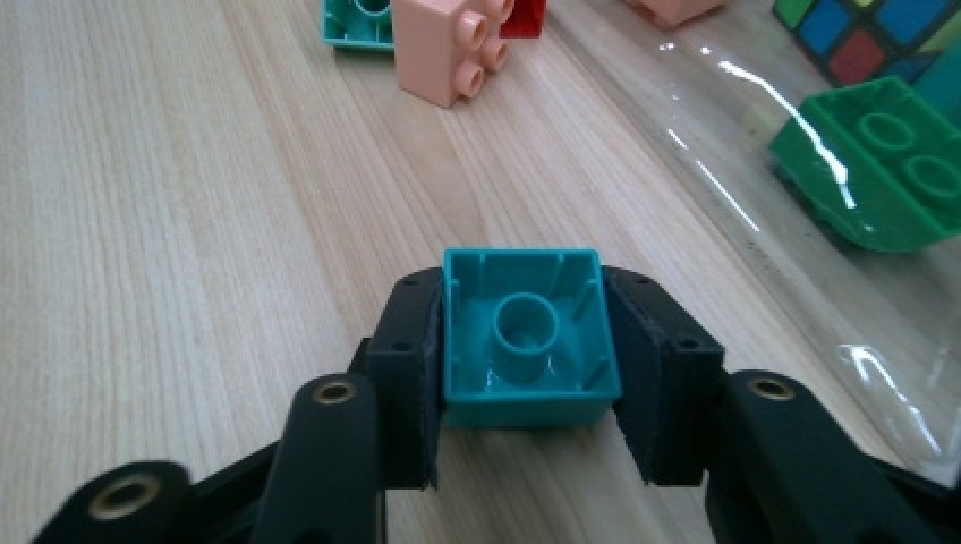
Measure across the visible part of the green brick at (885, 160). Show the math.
Actual size ≈ 3.9 cm
Edge pixels: (830, 225), (932, 107)
Size in the image = √((932 − 830)² + (225 − 107)²) = 156 px
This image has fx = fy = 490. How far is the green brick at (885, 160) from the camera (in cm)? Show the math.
Distance = focal length × actual size / size in the image = 490 × 3.9 / 156 = 12.2 cm
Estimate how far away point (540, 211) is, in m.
0.136
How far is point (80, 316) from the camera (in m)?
0.113
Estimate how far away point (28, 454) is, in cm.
9.8
